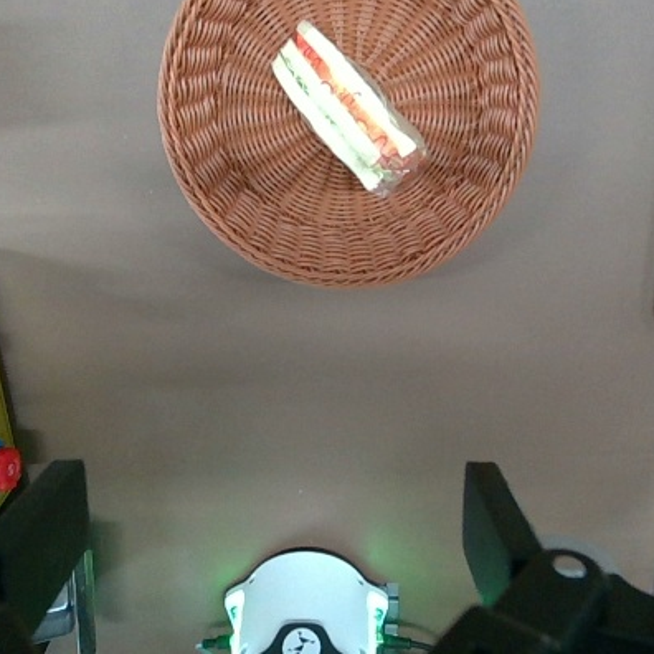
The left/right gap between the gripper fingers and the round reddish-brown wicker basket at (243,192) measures 5.9 centimeters left.
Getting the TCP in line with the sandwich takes 2.5 centimeters right and 11.3 centimeters up.
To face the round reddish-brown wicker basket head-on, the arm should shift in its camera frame up.
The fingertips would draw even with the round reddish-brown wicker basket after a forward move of 41.1 centimeters.
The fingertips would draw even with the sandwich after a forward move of 30.8 centimeters.
